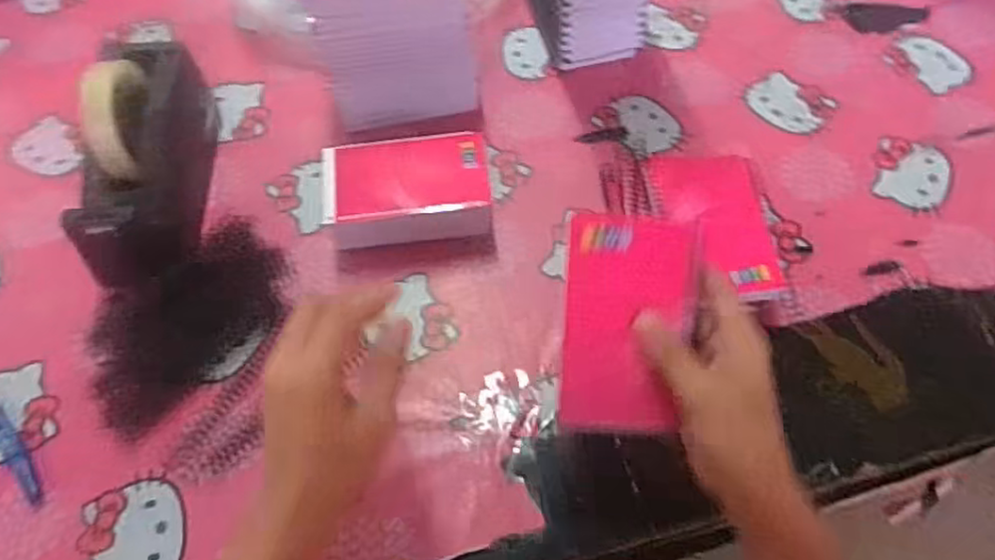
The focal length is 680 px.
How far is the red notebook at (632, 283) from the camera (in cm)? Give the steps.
Edges: (633, 215), (619, 432)
Actual size: about 13.4 cm
Size in the image = sqrt((633 - 619)^2 + (432 - 215)^2) = 217 px
Distance = focal length * actual size / size in the image = 680 * 13.4 / 217 = 42.0 cm
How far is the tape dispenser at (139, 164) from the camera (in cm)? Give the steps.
Edges: (158, 42), (123, 286)
Actual size: about 21.2 cm
Size in the image = sqrt((158 - 123)^2 + (286 - 42)^2) = 246 px
Distance = focal length * actual size / size in the image = 680 * 21.2 / 246 = 58.6 cm
